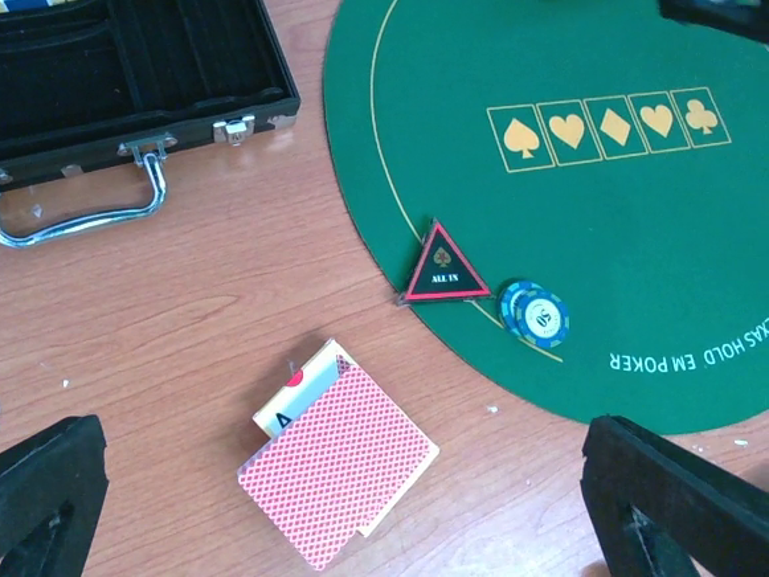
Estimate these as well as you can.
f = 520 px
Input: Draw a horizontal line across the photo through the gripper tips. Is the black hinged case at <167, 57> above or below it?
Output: Above
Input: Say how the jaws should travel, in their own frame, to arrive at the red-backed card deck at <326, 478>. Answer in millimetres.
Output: Left by 9 millimeters, down by 150 millimeters, forward by 130 millimeters
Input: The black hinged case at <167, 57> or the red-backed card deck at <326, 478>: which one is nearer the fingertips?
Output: The red-backed card deck
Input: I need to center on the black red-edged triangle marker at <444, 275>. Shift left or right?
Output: Right
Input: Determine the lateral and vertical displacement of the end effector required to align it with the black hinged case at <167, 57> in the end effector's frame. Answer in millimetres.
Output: Left by 117 millimeters, up by 51 millimeters
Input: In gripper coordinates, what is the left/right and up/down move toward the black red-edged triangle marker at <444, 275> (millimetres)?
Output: Right by 66 millimeters, down by 82 millimeters
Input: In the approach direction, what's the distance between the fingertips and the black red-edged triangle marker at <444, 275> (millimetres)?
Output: 237 millimeters
